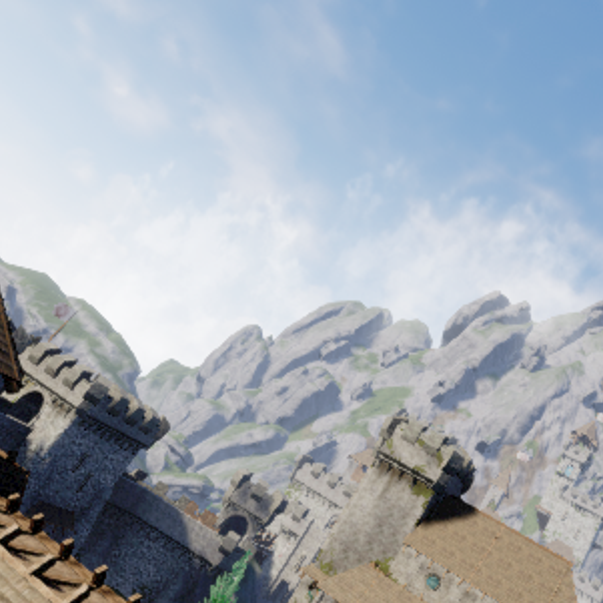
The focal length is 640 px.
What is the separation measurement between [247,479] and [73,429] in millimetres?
23350

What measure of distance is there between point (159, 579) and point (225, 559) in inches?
259

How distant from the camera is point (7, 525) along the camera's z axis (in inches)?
729

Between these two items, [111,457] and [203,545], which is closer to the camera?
[111,457]

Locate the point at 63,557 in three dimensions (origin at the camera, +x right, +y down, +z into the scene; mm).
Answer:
(-5886, 6699, 18586)

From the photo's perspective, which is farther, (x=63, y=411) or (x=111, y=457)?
(x=111, y=457)

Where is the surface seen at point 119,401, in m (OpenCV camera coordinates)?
(-15.24, 8.93, 62.17)

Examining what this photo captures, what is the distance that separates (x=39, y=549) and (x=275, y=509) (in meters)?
60.9

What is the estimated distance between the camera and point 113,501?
70395mm

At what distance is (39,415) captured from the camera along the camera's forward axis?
203 feet

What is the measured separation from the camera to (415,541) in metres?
51.2

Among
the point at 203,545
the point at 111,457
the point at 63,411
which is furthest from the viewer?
the point at 203,545

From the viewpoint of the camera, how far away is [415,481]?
53699 millimetres

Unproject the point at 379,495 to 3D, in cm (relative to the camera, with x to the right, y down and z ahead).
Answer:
(715, 1650, 5443)

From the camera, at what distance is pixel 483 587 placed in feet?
156

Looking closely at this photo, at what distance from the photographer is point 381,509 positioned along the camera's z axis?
5379cm

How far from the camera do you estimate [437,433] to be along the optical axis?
177 feet

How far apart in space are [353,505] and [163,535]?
25.8 metres

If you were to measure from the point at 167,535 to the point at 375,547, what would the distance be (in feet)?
90.6

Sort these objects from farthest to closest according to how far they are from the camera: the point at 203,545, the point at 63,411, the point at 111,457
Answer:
the point at 203,545 > the point at 111,457 > the point at 63,411

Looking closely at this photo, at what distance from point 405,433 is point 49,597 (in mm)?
42789

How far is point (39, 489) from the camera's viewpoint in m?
60.2
